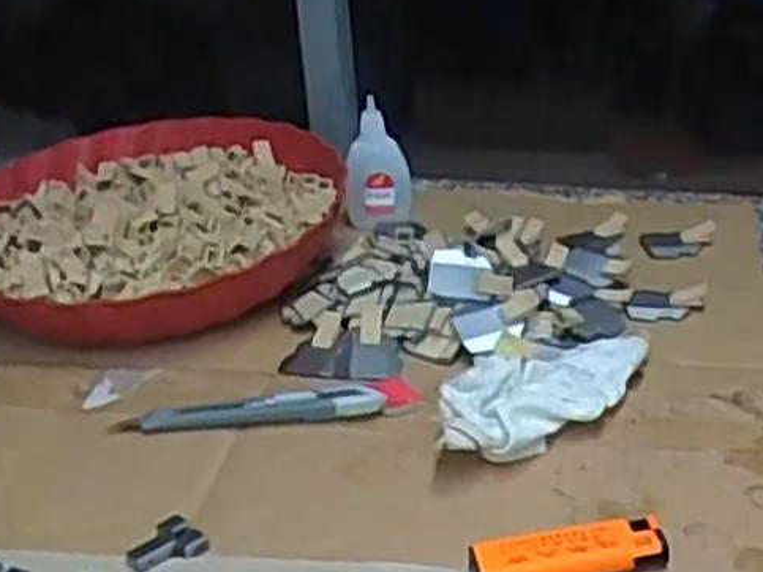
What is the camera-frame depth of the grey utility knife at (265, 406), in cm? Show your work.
Edge pixels: (113, 427), (386, 398)
Real span across the view ≈ 14.0 cm
Span in pixels = √((386 - 113)² + (427 - 398)²) = 275 px
Focal length ≈ 1080 px
Depth = focal length × real span / span in pixels = 1080 × 14.0 / 275 = 55.0 cm
